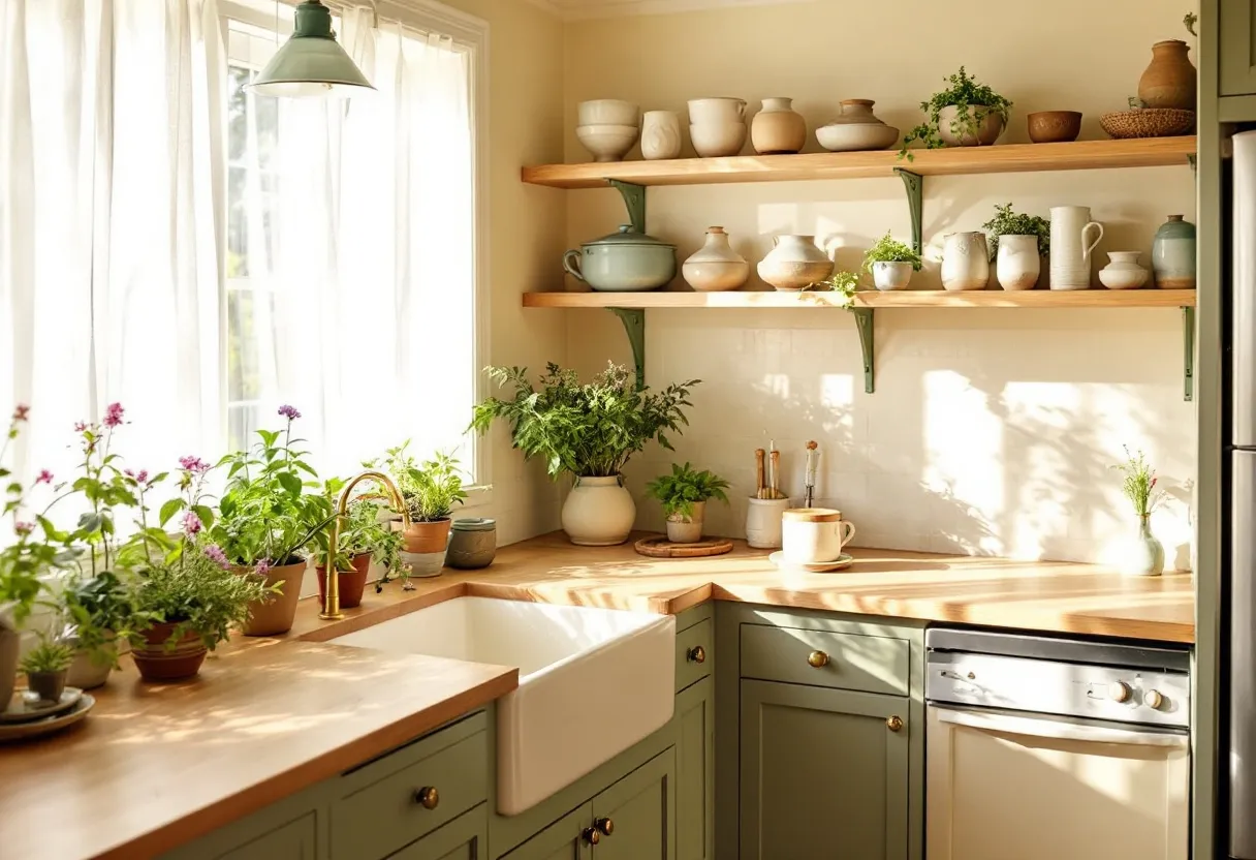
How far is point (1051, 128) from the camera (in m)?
3.348
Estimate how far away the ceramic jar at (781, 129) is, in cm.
362.9
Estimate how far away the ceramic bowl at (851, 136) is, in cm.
354.3
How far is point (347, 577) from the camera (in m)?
2.912
